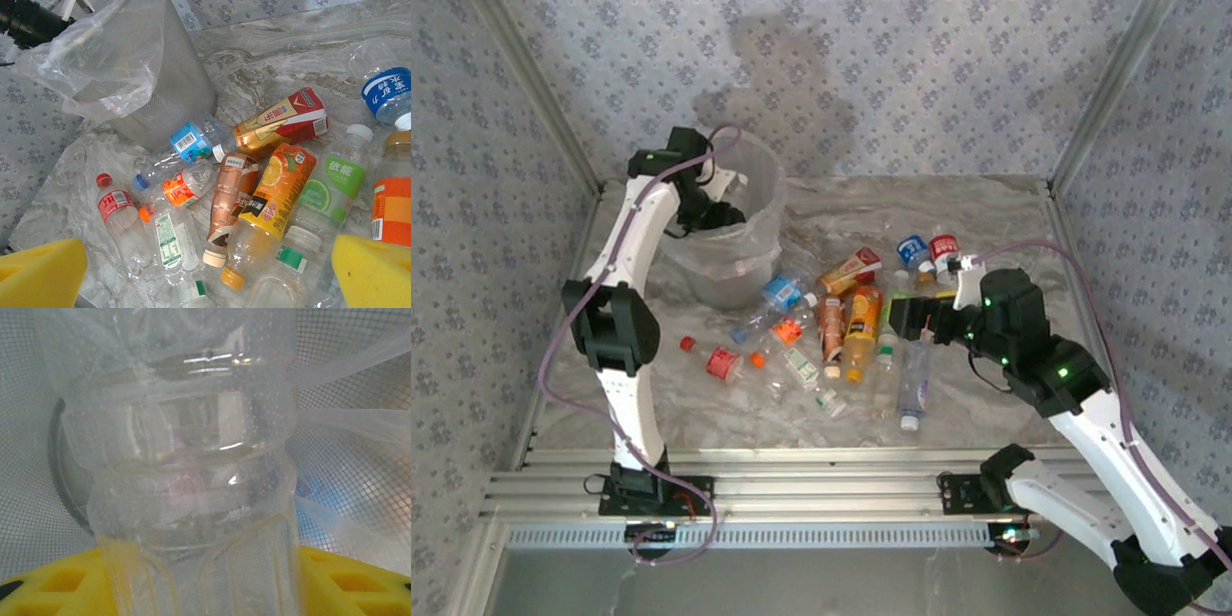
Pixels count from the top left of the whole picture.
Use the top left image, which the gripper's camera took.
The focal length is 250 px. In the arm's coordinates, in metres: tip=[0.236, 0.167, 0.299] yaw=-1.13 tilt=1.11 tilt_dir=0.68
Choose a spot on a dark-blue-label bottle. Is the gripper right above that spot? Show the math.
Dark-blue-label bottle: pixel (388, 90)
Spot straight below the gripper: (306, 300)
Offset right in the image ≈ 0.161 m
Offset up in the image ≈ 0.227 m
Image right, in the arm's axes = (cos(yaw), sin(yaw)) = (cos(-1.13), sin(-1.13)) = (0.427, -0.904)
Image up, in the arm's axes = (-sin(yaw), cos(yaw)) = (0.904, 0.427)
Move = offset right × image right + offset up × image up = 0.161 × (0.427, -0.904) + 0.227 × (0.904, 0.427) = (0.274, -0.049) m
Goal = tip + move = (0.236, 0.167) + (0.274, -0.049) = (0.510, 0.118) m
Distance to move = √(0.274² + (-0.049)²) = 0.278 m
Lined up (within 0.02 m)? 0.278 ≥ 0.02, so no
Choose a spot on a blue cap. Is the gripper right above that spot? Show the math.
Blue cap: pixel (141, 183)
Spot straight below the gripper: (306, 300)
Offset right in the image ≈ -0.251 m
Offset up in the image ≈ 0.204 m
Image right, in the arm's axes = (cos(yaw), sin(yaw)) = (cos(-1.13), sin(-1.13)) = (0.427, -0.904)
Image up, in the arm's axes = (-sin(yaw), cos(yaw)) = (0.904, 0.427)
Move = offset right × image right + offset up × image up = -0.251 × (0.427, -0.904) + 0.204 × (0.904, 0.427) = (0.077, 0.314) m
Goal = tip + move = (0.236, 0.167) + (0.077, 0.314) = (0.313, 0.481) m
Distance to move = √(0.077² + 0.314²) = 0.323 m
Lined up (within 0.02 m)? 0.323 ≥ 0.02, so no
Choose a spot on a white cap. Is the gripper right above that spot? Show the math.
White cap: pixel (360, 132)
Spot straight below the gripper: (306, 300)
Offset right in the image ≈ 0.115 m
Offset up in the image ≈ 0.188 m
Image right, in the arm's axes = (cos(yaw), sin(yaw)) = (cos(-1.13), sin(-1.13)) = (0.427, -0.904)
Image up, in the arm's axes = (-sin(yaw), cos(yaw)) = (0.904, 0.427)
Move = offset right × image right + offset up × image up = 0.115 × (0.427, -0.904) + 0.188 × (0.904, 0.427) = (0.219, -0.024) m
Goal = tip + move = (0.236, 0.167) + (0.219, -0.024) = (0.455, 0.143) m
Distance to move = √(0.219² + (-0.024)²) = 0.220 m
Lined up (within 0.02 m)? 0.220 ≥ 0.02, so no
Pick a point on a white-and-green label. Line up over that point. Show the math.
White-and-green label: pixel (170, 240)
Spot straight below the gripper: (306, 300)
Offset right in the image ≈ -0.166 m
Offset up in the image ≈ 0.080 m
Image right, in the arm's axes = (cos(yaw), sin(yaw)) = (cos(-1.13), sin(-1.13)) = (0.427, -0.904)
Image up, in the arm's axes = (-sin(yaw), cos(yaw)) = (0.904, 0.427)
Move = offset right × image right + offset up × image up = -0.166 × (0.427, -0.904) + 0.080 × (0.904, 0.427) = (0.001, 0.184) m
Goal = tip + move = (0.236, 0.167) + (0.001, 0.184) = (0.237, 0.351) m
Distance to move = √(0.001² + 0.184²) = 0.184 m
Lined up before the move (within 0.02 m)? 0.184 ≥ 0.02, so no
